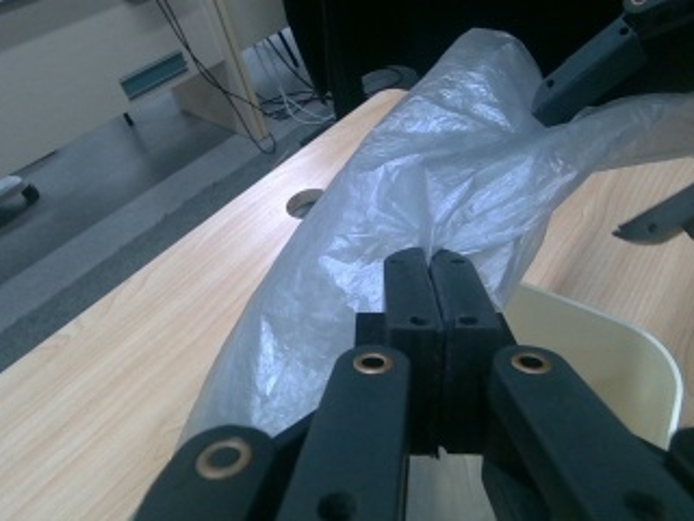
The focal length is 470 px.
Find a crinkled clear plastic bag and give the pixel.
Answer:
(426, 172)

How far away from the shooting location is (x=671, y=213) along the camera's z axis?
146 mm

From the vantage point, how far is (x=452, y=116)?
0.169m

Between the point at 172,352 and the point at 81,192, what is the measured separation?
1614 mm

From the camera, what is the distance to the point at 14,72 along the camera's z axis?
1.206 m

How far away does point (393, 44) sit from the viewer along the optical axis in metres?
1.587

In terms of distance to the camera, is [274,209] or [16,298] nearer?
[274,209]

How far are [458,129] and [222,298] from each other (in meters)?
0.325

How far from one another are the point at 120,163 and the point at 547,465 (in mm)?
2049

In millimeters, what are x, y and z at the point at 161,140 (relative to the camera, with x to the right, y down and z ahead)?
(-742, -485, 1941)

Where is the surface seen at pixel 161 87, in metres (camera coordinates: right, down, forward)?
(-0.564, -0.528, 1.474)

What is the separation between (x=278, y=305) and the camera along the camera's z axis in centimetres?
14.0

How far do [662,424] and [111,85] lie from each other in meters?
1.543

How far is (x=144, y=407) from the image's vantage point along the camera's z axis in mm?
375

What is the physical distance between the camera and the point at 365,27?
4.805ft

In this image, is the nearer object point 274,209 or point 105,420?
point 105,420

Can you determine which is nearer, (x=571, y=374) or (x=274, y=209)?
(x=571, y=374)

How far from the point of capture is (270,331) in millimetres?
136
